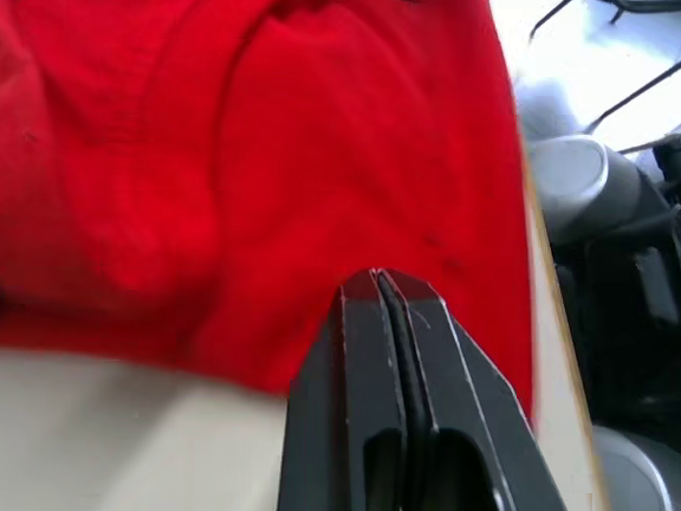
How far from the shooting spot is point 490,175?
0.142 metres

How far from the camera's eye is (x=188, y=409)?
0.101 metres

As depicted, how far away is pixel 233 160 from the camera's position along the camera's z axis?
11.2 cm

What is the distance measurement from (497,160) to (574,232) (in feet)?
0.927

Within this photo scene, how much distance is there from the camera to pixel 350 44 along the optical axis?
0.463 feet

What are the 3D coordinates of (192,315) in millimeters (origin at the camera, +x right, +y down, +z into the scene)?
(-31, 13, 98)

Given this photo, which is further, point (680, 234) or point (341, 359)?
point (680, 234)

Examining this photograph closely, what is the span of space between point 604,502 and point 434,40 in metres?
0.154

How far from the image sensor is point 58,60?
0.109 metres

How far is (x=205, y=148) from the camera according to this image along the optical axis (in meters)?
0.109

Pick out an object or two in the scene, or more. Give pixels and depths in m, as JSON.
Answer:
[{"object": "t-shirt", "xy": [187, 141], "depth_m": 0.108}]

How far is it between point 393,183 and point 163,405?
0.262ft

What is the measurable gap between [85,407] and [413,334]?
76mm

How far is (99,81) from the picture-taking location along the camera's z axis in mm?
108

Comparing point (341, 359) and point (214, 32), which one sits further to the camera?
point (214, 32)

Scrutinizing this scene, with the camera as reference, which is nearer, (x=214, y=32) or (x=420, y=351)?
(x=420, y=351)

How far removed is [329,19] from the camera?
143mm

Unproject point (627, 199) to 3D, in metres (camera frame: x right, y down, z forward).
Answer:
(0.228, -0.045, 0.371)
